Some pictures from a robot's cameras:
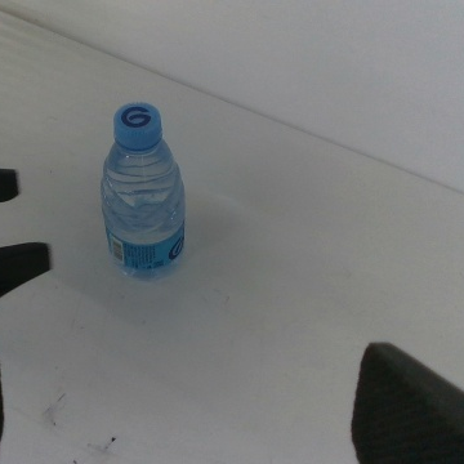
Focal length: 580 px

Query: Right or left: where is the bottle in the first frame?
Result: left
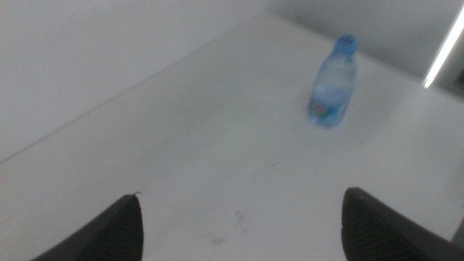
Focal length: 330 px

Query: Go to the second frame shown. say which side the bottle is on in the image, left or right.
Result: right
